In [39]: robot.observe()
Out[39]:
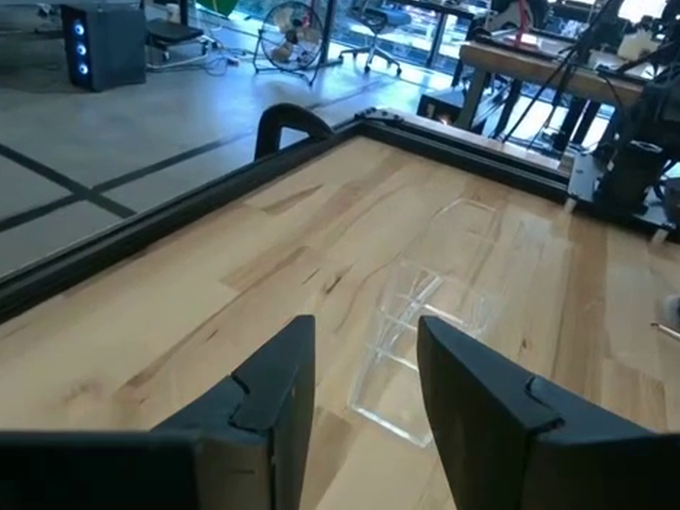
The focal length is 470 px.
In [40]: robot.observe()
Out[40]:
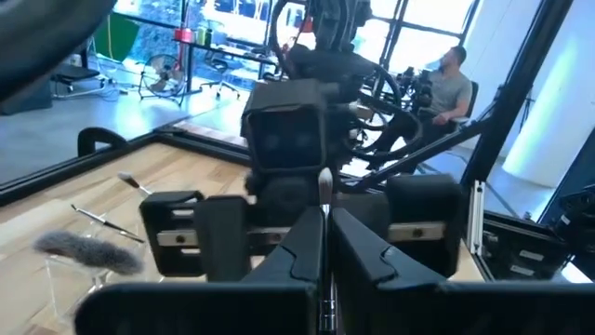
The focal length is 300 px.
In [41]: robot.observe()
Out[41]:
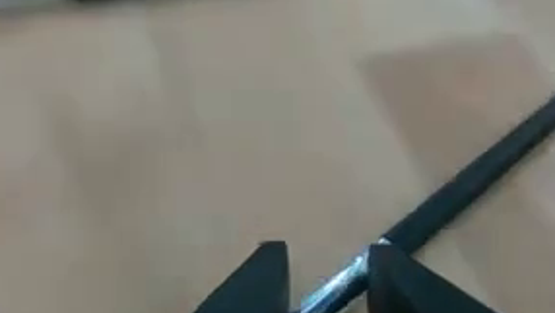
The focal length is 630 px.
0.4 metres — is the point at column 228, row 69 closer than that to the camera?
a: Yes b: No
a
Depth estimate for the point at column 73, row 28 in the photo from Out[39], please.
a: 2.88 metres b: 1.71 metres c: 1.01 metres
a
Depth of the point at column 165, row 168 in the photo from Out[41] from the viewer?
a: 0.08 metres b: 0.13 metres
b
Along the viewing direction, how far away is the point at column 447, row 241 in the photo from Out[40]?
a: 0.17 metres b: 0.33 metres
a
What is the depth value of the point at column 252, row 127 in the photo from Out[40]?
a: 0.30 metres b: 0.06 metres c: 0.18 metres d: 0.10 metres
c
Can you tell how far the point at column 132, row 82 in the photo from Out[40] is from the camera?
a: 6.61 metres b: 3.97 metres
b
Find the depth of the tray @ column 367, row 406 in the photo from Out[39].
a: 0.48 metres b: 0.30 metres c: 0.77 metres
b
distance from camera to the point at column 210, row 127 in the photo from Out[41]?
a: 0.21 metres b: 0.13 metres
b
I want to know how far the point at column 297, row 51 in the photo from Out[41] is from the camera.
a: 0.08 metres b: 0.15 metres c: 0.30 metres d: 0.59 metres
b
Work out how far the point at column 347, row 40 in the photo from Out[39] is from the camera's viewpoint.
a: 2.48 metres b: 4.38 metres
b
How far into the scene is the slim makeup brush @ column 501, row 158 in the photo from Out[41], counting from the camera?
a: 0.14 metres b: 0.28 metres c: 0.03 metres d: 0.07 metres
a
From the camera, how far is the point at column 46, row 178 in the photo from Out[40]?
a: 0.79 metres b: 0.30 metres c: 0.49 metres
c
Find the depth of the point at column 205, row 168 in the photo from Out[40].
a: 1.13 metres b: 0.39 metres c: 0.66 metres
c
